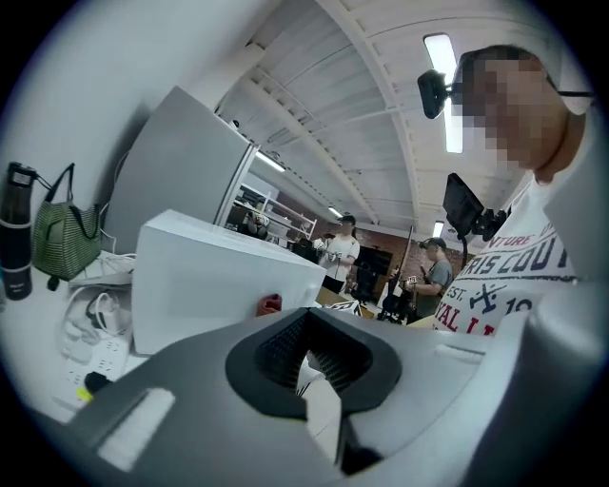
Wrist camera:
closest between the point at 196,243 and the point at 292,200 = point at 196,243
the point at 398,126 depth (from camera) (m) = 1.23
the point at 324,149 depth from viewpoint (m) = 2.45
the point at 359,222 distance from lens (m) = 4.56
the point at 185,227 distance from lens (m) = 0.23
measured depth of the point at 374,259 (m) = 4.05
